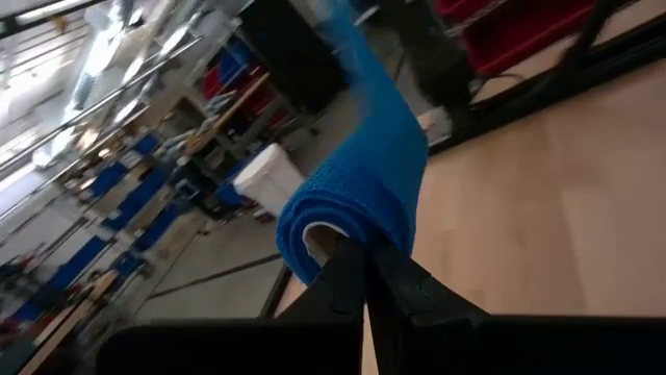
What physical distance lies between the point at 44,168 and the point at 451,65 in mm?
5697

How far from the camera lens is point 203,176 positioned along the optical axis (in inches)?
145.40

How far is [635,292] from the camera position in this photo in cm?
26.8

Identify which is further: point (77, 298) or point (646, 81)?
point (77, 298)

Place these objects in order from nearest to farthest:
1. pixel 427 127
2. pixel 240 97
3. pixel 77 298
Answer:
pixel 427 127
pixel 77 298
pixel 240 97

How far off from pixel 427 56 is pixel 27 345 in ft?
7.684

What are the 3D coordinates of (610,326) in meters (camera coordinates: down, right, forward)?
(0.014, 0.029, 0.035)

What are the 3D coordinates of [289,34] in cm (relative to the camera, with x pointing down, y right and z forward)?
(-202.1, -59.2, 436.5)

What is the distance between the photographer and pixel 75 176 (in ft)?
15.048

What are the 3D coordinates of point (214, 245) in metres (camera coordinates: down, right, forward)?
(0.631, -1.385, 3.868)

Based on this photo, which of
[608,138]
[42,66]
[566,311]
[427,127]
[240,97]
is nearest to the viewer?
[566,311]

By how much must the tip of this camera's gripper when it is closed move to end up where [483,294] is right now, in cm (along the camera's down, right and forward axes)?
(9.1, 14.7, 24.7)

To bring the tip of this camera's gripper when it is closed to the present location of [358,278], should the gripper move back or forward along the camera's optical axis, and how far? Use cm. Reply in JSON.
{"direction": "back", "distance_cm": 3.7}

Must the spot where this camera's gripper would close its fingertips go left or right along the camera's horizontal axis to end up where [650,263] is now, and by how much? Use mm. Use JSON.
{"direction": "right", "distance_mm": 250}

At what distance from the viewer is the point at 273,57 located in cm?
437.7

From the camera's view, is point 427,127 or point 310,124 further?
point 310,124

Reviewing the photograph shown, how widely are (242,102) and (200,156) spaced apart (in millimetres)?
748

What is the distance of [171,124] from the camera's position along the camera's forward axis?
5.052 m

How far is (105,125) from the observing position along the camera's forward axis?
197.56 inches

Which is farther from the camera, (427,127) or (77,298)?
(77,298)

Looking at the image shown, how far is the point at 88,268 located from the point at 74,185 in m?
1.128

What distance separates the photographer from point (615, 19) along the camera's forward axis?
1.686ft

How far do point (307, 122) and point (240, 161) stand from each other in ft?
3.764

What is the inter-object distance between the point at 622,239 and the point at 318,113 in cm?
456.9

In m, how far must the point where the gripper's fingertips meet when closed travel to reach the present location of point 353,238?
0.013

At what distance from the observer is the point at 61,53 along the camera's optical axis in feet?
13.654

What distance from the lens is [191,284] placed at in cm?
348.8
